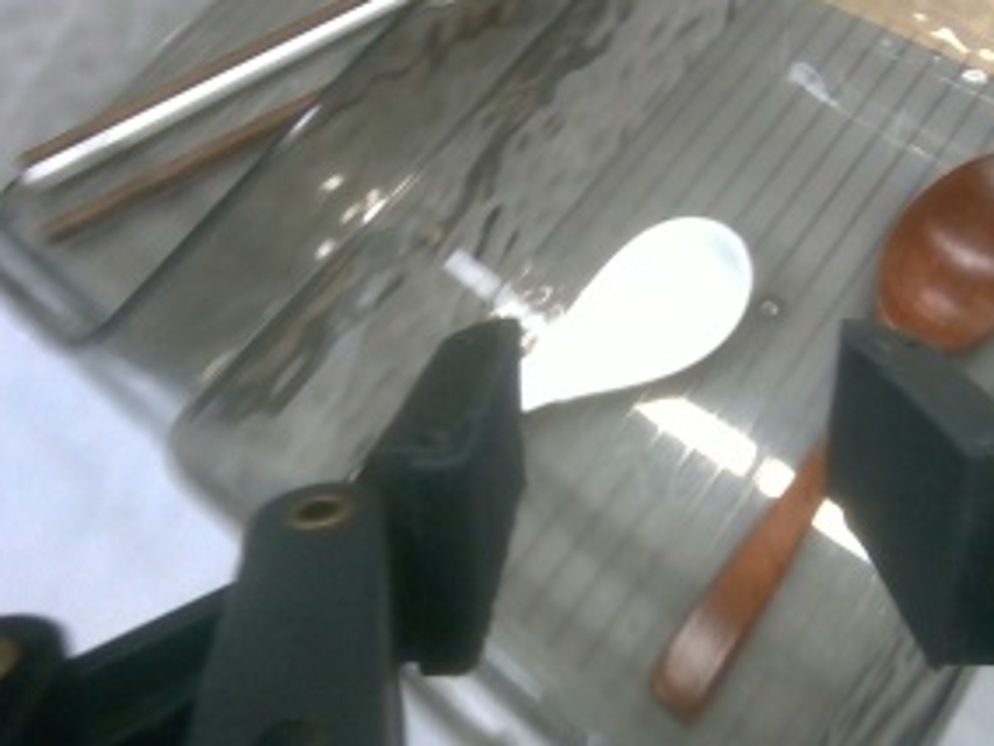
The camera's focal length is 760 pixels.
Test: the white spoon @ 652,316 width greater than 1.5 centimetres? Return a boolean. True
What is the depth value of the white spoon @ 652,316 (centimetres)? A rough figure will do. 22 centimetres.
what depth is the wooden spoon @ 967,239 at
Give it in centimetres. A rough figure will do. 21 centimetres.
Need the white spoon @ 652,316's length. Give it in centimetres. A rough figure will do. 7 centimetres.
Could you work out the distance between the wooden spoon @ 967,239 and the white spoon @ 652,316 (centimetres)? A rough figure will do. 9 centimetres.
